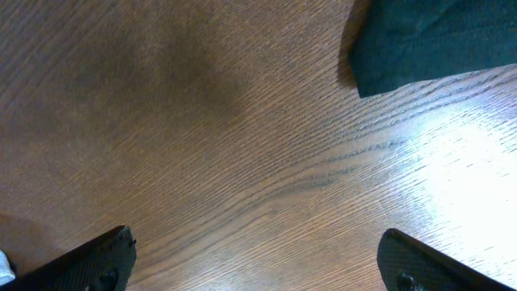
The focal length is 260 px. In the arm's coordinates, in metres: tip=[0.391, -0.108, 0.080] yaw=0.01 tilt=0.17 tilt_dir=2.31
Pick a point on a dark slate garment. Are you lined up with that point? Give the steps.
Dark slate garment: pixel (427, 40)
Where the gripper would land: (271, 157)
Error right in the picture ≈ 0.083 m
Error up in the picture ≈ 0.073 m
Picture right, in the arm's axes = (cos(yaw), sin(yaw)) = (cos(0.01), sin(0.01)) = (1.000, 0.010)
Picture up, in the arm's axes = (-sin(yaw), cos(yaw)) = (-0.010, 1.000)
Move = error right × picture right + error up × picture up = 0.083 × (1.000, 0.010) + 0.073 × (-0.010, 1.000) = (0.082, 0.074) m
New position = tip + move = (0.391, -0.108) + (0.082, 0.074) = (0.473, -0.034) m
Distance to move = √(0.082² + 0.074²) = 0.110 m
Lined up (within 0.02 m)? 0.110 ≥ 0.02, so no
